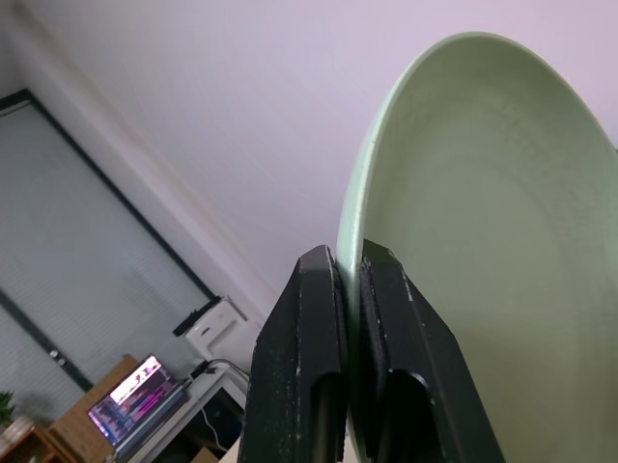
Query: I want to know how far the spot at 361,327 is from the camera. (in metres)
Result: Approximately 0.072 metres.
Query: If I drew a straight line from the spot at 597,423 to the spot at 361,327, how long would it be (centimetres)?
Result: Approximately 14.0 centimetres.
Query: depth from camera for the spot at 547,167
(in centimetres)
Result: Approximately 17.2 centimetres.
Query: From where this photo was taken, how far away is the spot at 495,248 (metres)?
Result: Approximately 0.151 metres.
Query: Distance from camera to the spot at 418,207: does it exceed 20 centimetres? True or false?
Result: False.
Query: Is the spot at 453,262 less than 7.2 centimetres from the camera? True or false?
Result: False.
